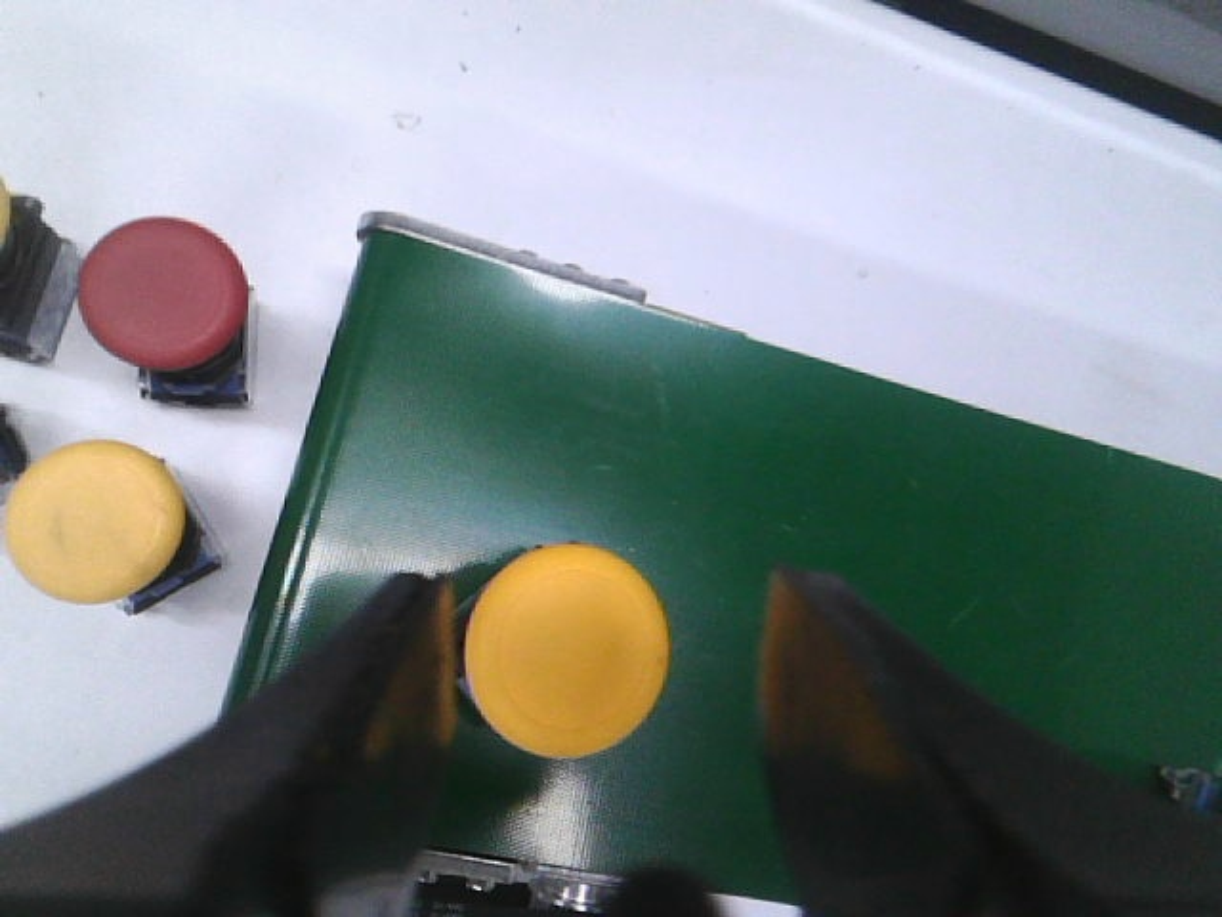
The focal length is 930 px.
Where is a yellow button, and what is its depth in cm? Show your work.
Position in the image: (566, 631)
Edges: (567, 545), (567, 757)
Size in pixels = 757 - 545 = 212 px
True size ≈ 4.0 cm
Depth = focal length · true size / size in pixels = 930 · 4.0 / 212 = 17.5 cm
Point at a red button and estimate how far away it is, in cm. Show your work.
Position in the image: (163, 295)
Edges: (163, 218), (163, 369)
Size in pixels = 369 - 218 = 151 px
True size ≈ 3.7 cm
Depth = focal length · true size / size in pixels = 930 · 3.7 / 151 = 22.8 cm
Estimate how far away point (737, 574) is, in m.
0.26
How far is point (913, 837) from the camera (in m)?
0.08
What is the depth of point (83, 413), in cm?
28.8
